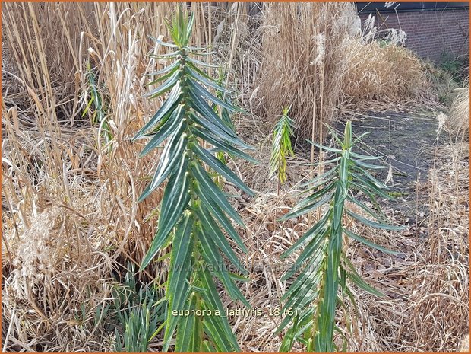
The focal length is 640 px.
object width the whorled leaf arrangement at (327, 245): 0.8 ft
lens-to-whorled leaf arrangement at (327, 245) distance: 4.4 ft
